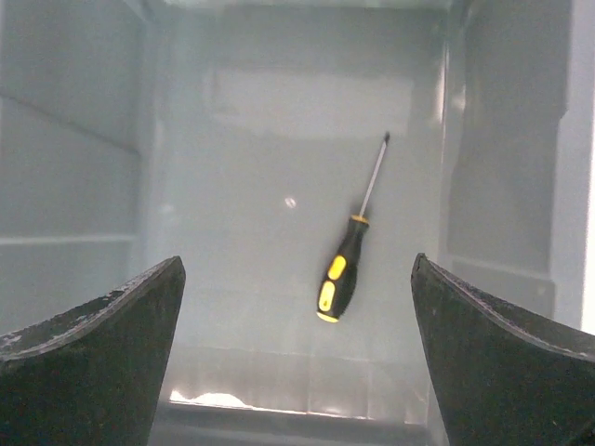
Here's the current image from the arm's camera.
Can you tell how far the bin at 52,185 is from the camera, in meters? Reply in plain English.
The bin at 52,185 lies at roughly 0.236 m from the camera.
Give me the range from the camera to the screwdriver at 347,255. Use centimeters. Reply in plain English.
The distance from the camera to the screwdriver at 347,255 is 32.0 cm.
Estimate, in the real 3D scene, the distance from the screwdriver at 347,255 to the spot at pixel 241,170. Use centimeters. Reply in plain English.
The Euclidean distance from the screwdriver at 347,255 to the spot at pixel 241,170 measures 11.5 cm.
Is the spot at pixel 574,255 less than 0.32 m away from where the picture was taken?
yes
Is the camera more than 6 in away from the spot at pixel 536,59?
yes
